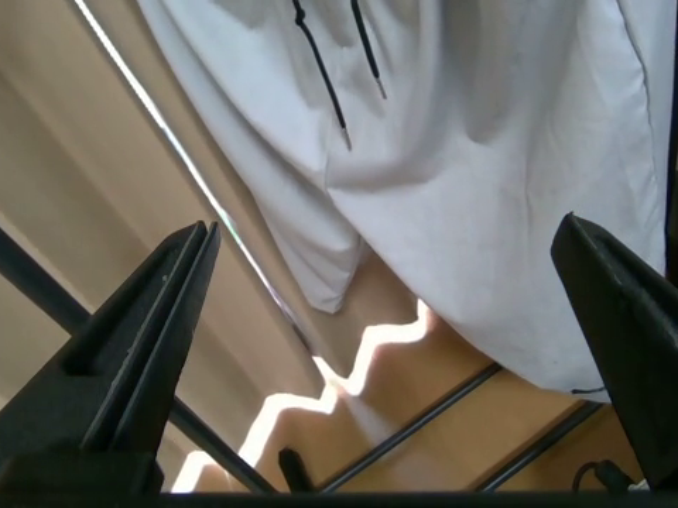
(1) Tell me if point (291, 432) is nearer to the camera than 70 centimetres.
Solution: No
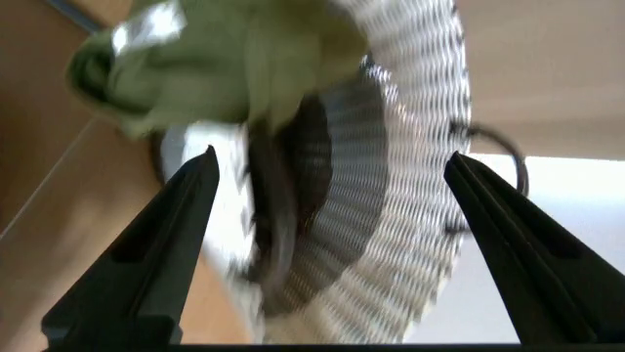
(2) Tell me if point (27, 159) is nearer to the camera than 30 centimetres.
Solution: No
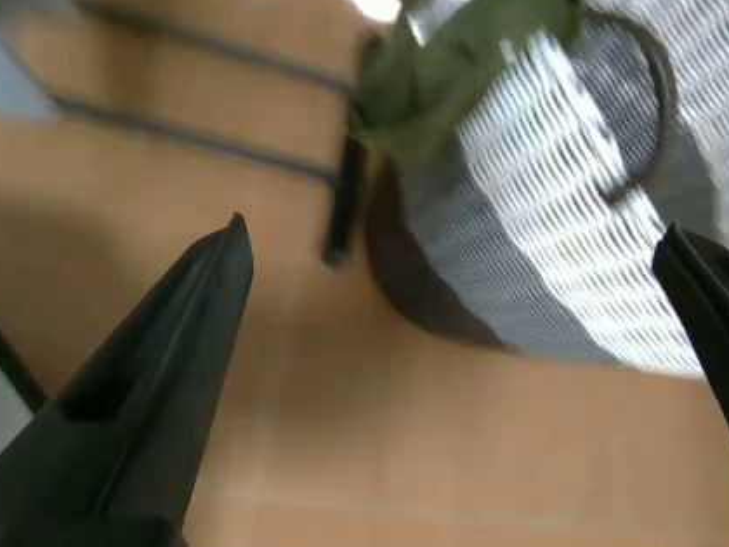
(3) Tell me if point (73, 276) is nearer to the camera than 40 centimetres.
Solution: No
